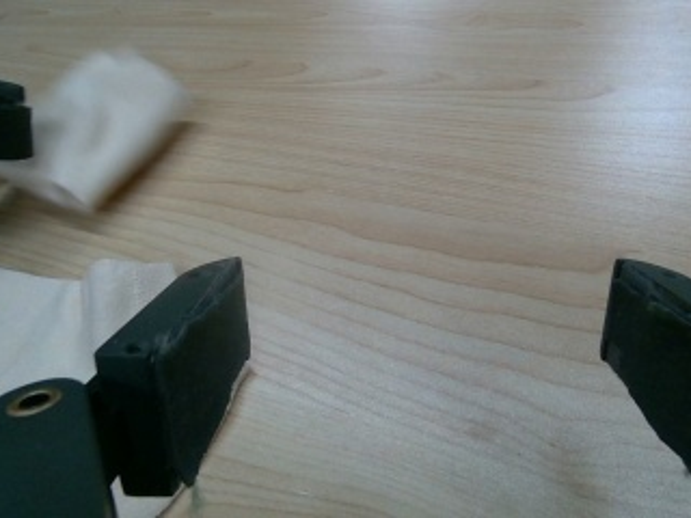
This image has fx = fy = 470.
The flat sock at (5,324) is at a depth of 20.5 centimetres.
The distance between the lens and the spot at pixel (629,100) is 20.0 centimetres.
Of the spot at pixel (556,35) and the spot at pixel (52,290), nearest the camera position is the spot at pixel (52,290).
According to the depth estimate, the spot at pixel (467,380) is 14.3 centimetres from the camera.
